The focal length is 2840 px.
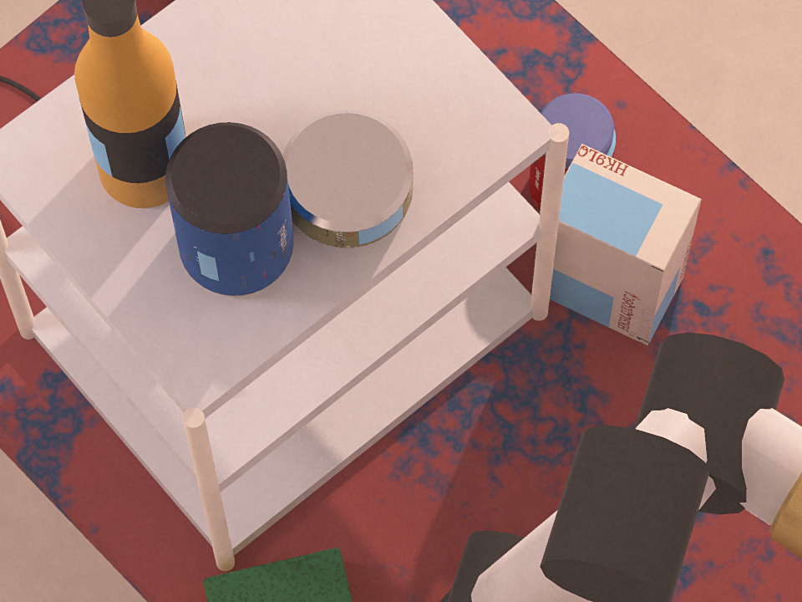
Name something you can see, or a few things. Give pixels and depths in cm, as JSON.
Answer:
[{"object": "bottle", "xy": [128, 103], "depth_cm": 169.6}]

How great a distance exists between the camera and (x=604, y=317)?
6.993 feet

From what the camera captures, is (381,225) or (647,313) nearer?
(381,225)

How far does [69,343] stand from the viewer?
2125 mm

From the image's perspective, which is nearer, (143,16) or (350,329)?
(350,329)

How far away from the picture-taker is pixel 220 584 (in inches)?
80.38

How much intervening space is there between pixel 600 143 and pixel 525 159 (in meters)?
0.245

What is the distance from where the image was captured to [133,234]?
5.992ft

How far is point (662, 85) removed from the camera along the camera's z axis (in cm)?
294.7

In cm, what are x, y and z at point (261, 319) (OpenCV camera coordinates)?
(-8.9, 1.2, 180.4)

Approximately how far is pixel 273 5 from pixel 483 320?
354 mm

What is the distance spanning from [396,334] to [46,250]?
267 millimetres

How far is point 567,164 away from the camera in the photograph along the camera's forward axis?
6.826 ft

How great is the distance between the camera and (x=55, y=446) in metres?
2.113

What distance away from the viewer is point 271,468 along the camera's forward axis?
82.20 inches

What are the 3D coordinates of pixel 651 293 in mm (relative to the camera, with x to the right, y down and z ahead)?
(181, -6, 2046)

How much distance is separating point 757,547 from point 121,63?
0.673 metres
